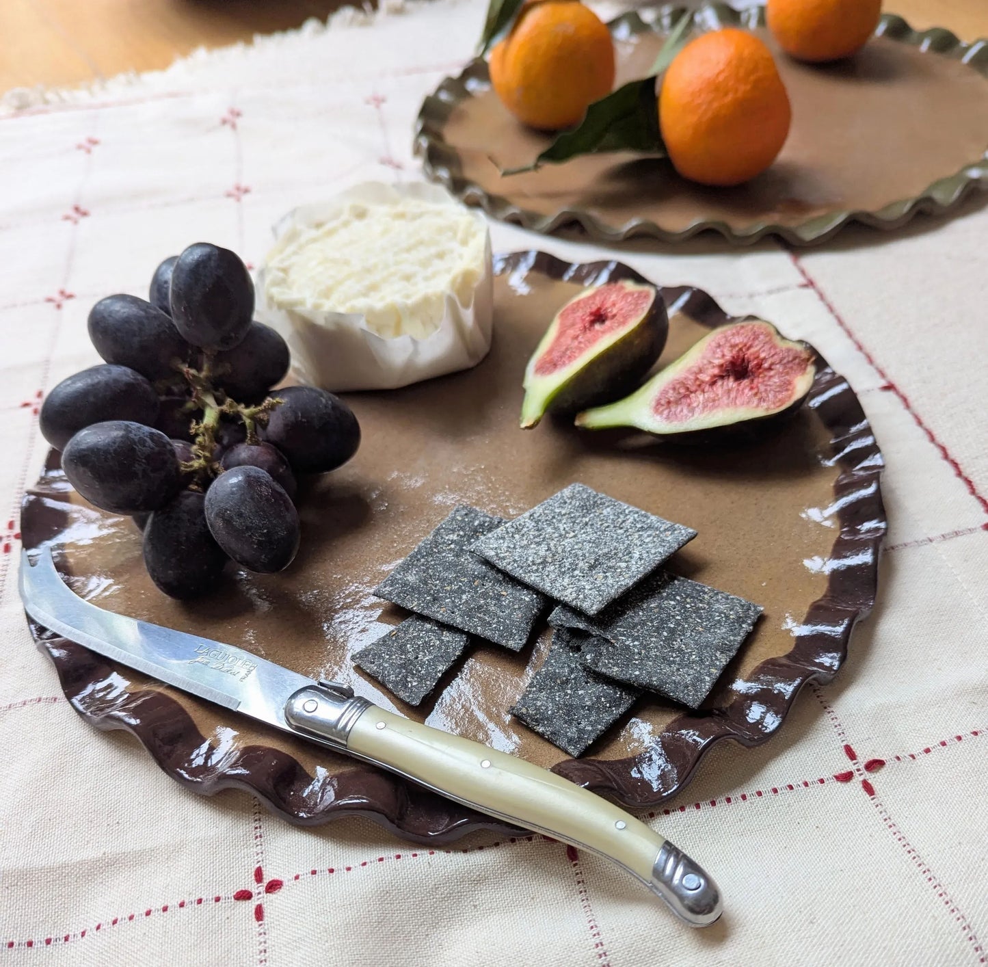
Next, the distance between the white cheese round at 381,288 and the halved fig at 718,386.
4.8 in

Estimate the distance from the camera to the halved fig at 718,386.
17.5 in

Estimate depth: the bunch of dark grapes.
16.5 in

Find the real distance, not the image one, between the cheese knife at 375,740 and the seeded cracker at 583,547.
3.4 in

